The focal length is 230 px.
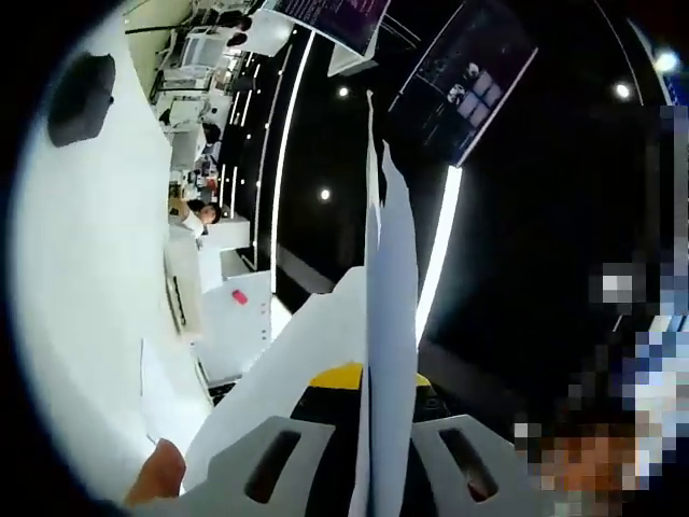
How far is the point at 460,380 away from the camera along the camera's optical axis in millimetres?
2121

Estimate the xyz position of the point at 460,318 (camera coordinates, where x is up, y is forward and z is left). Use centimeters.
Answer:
(-59.2, 210.1, -97.3)

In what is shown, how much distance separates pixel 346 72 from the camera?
7.963ft

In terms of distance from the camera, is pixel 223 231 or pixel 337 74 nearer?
pixel 337 74

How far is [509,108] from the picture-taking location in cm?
141.9

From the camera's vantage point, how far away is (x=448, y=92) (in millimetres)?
451

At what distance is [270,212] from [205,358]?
388.5 centimetres

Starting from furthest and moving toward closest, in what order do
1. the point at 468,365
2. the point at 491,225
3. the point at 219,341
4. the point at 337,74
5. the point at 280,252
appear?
the point at 280,252, the point at 337,74, the point at 468,365, the point at 491,225, the point at 219,341

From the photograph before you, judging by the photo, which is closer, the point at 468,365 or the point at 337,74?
the point at 468,365

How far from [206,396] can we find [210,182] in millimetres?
7572

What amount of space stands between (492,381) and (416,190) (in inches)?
88.18

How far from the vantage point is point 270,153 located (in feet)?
14.37

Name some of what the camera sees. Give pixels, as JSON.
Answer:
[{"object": "printing papers", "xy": [390, 357]}, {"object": "white counter", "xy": [87, 269]}]

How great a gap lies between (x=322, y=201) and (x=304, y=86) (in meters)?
2.51

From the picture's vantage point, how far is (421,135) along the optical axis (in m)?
0.55

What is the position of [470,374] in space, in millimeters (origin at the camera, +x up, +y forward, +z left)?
(-1238, 2034, -1156)

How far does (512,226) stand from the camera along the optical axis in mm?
1653

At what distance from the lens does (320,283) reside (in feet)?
11.95
